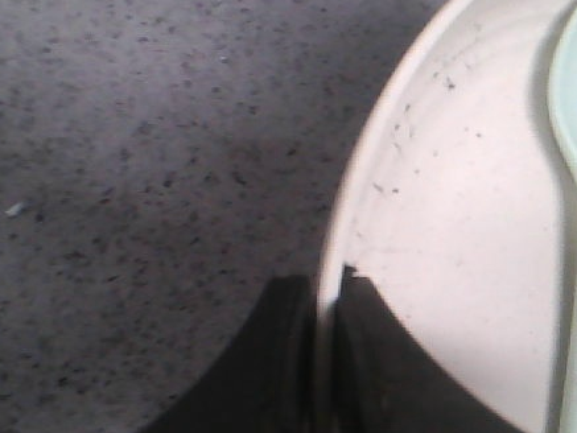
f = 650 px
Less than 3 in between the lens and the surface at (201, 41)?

nope

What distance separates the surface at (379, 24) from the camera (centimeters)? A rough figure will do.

approximately 25 cm

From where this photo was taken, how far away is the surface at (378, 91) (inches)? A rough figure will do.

approximately 10 in

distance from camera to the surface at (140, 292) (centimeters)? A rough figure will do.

approximately 20 cm

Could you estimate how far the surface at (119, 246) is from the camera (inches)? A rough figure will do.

approximately 8 in

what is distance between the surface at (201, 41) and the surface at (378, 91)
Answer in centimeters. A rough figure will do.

approximately 7 cm

